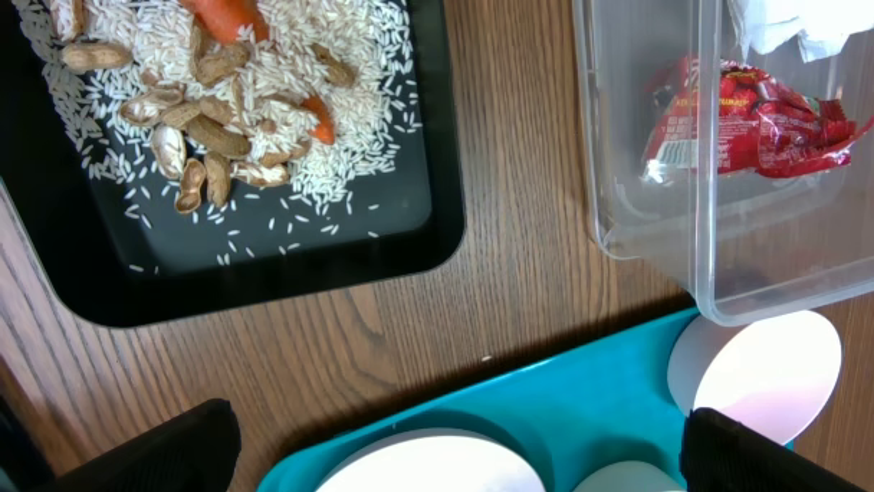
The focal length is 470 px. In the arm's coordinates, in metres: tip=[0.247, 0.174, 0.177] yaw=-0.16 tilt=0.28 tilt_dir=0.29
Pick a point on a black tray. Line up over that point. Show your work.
Black tray: pixel (91, 242)
Where the gripper would land: (377, 215)
Error right in the image ≈ -0.140 m
Error up in the image ≈ -0.004 m
Image right, in the arm's axes = (cos(yaw), sin(yaw)) = (cos(-0.16), sin(-0.16)) = (0.987, -0.159)
Image up, in the arm's axes = (-sin(yaw), cos(yaw)) = (0.159, 0.987)
Move = error right * image right + error up * image up = -0.140 * (0.987, -0.159) + (-0.004) * (0.159, 0.987) = (-0.139, 0.018) m
Target = tip + move = (0.247, 0.174) + (-0.139, 0.018) = (0.108, 0.192) m
Length of the move = sqrt((-0.139)^2 + 0.018^2) = 0.140 m
Lined up to begin with (within 0.02 m)? 0.140 >= 0.02, so no
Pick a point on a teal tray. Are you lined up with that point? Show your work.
Teal tray: pixel (580, 410)
Where the gripper would land: (377, 215)
Error right in the image ≈ 0.141 m
Error up in the image ≈ -0.154 m
Image right, in the arm's axes = (cos(yaw), sin(yaw)) = (cos(-0.16), sin(-0.16)) = (0.987, -0.159)
Image up, in the arm's axes = (-sin(yaw), cos(yaw)) = (0.159, 0.987)
Move = error right * image right + error up * image up = 0.141 * (0.987, -0.159) + (-0.154) * (0.159, 0.987) = (0.115, -0.174) m
Target = tip + move = (0.247, 0.174) + (0.115, -0.174) = (0.362, 0.000) m
Length of the move = sqrt(0.115^2 + (-0.174)^2) = 0.209 m
Lined up (within 0.02 m)? 0.209 >= 0.02, so no
